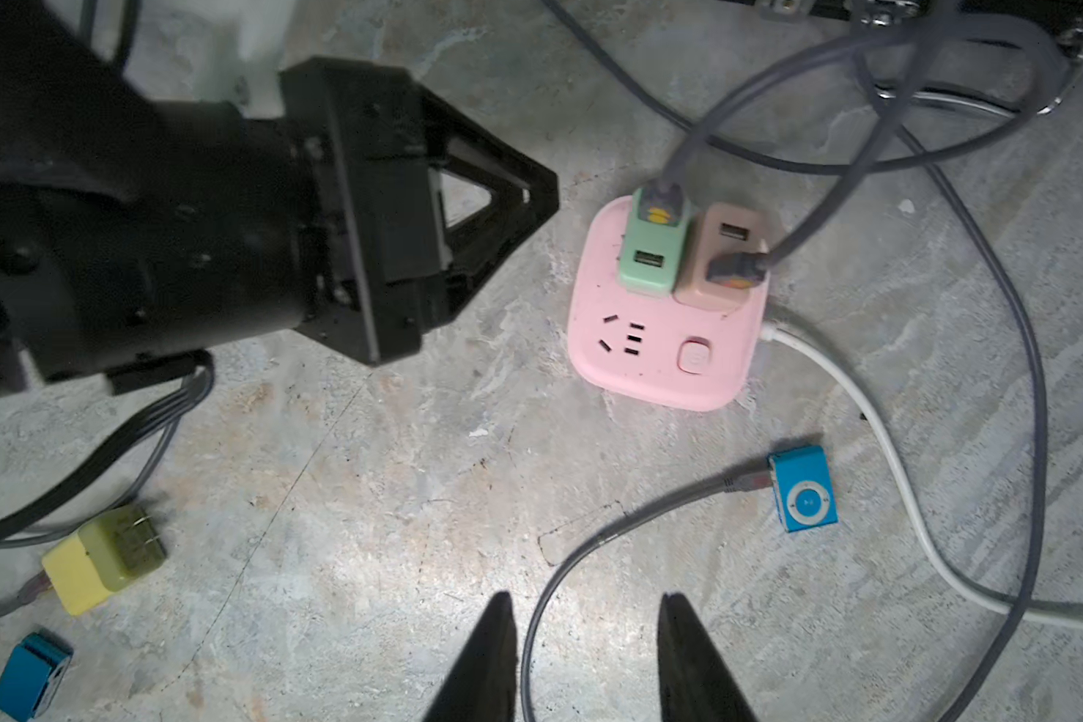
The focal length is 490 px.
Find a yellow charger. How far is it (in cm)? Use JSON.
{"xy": [100, 569], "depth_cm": 28.2}
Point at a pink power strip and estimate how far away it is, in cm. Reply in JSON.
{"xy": [655, 363], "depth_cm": 25.9}
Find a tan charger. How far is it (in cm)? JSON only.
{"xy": [719, 295], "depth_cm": 21.5}
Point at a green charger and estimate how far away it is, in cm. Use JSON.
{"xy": [653, 250], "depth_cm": 21.4}
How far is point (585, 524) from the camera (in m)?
0.292
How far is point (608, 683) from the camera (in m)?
0.290
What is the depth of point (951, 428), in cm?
27.8
